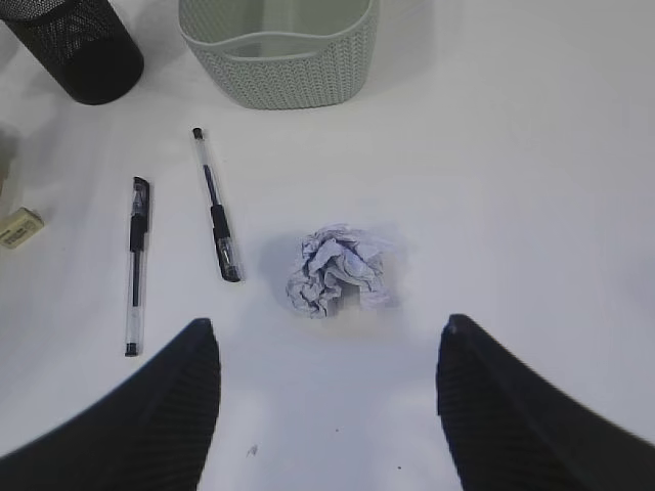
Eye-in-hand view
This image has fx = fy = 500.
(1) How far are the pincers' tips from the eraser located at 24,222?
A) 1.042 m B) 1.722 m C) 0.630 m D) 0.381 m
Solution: D
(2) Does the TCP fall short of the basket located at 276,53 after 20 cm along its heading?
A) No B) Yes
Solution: B
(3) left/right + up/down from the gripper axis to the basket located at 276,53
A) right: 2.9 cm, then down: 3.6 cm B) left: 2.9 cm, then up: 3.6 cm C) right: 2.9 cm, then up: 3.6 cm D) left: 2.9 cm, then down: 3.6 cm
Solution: B
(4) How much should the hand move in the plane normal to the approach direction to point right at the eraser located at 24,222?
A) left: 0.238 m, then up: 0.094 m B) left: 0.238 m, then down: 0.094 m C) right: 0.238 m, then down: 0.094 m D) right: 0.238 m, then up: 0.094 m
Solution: B
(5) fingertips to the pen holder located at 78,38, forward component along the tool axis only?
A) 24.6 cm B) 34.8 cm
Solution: B
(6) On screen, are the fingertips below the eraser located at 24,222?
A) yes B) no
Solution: A
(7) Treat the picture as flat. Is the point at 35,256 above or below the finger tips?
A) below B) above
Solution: B
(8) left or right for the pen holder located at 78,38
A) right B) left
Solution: B
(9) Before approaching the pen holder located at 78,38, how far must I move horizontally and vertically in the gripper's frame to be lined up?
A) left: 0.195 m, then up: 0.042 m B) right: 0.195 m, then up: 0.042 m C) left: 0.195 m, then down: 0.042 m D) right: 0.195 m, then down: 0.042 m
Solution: A
